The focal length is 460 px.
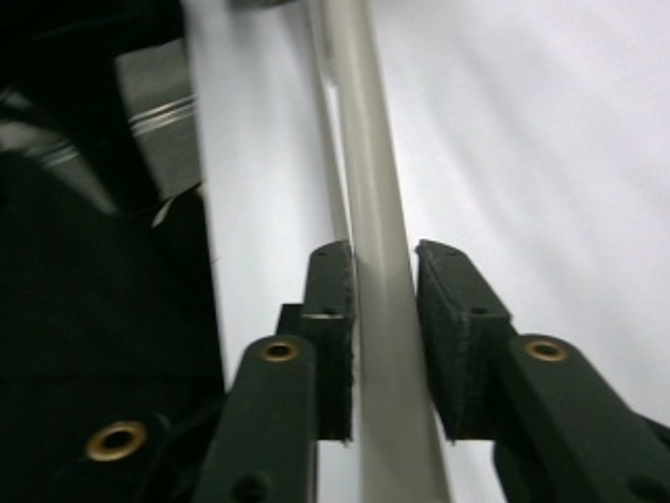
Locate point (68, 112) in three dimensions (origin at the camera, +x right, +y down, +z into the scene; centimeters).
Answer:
(-28.7, -15.0, 49.3)

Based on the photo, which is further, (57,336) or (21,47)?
(21,47)

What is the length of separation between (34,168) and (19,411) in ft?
0.709

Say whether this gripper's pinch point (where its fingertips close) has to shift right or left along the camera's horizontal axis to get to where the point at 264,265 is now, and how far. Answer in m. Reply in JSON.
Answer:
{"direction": "left", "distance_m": 0.048}

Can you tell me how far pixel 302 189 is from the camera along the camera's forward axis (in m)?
0.261

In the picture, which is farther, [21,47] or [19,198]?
[21,47]

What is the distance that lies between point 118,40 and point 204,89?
156 millimetres

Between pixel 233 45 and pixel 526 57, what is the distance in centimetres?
21.8

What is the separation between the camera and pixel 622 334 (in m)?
0.182

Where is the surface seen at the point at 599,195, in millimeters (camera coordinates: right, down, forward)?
(129, -27, 218)

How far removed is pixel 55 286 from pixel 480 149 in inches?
10.78

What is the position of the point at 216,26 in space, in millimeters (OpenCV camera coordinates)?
(-98, -187, 378)

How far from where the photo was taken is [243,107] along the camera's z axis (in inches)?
12.32

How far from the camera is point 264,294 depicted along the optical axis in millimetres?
228

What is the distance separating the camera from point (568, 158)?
0.768ft

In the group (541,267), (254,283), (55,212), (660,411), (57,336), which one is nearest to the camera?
(660,411)

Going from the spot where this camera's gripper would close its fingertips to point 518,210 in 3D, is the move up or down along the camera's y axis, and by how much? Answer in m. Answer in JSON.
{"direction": "up", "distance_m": 0.027}

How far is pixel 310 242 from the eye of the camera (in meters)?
0.239

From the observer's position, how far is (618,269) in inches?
7.75

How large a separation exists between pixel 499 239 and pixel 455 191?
1.44 inches

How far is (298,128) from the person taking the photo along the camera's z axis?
0.289m

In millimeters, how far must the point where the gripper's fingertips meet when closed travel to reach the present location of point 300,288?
117

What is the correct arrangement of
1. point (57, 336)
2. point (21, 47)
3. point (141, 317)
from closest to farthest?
point (57, 336)
point (141, 317)
point (21, 47)

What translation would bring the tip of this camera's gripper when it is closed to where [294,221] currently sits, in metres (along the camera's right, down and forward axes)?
(-0.033, -0.023, 0.137)

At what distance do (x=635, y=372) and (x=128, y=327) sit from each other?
0.268m

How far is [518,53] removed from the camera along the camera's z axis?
28.5 centimetres

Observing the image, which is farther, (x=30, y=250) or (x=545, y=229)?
(x=30, y=250)
